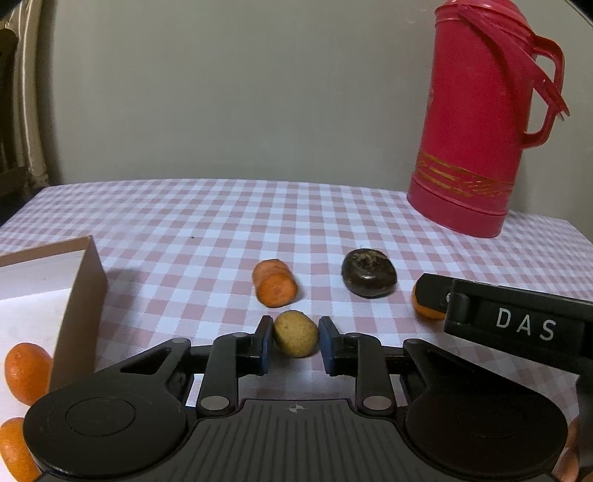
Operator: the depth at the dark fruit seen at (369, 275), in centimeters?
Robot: around 19.3 cm
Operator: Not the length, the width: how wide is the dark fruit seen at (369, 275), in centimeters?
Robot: around 4.2 cm
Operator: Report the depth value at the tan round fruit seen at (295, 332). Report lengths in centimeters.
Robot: around 13.6 cm
